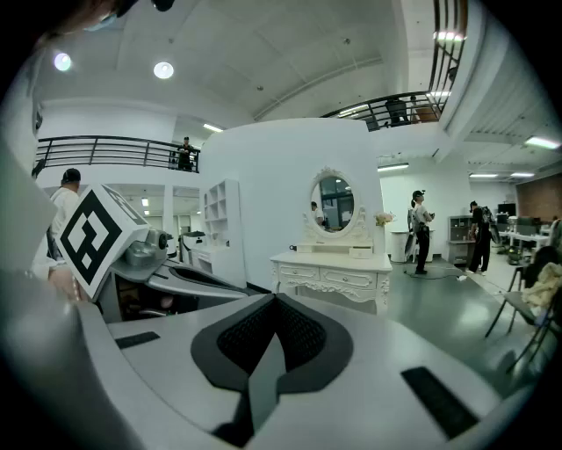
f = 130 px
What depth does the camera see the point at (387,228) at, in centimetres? Roughly 278.0 centimetres.
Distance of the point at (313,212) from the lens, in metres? Depth: 1.432 metres.
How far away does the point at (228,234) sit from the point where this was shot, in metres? Depth: 2.122 metres.
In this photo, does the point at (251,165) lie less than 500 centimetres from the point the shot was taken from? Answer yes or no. yes
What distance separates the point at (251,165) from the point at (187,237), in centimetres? Around 226.2 centimetres.
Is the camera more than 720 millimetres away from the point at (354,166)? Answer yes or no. yes
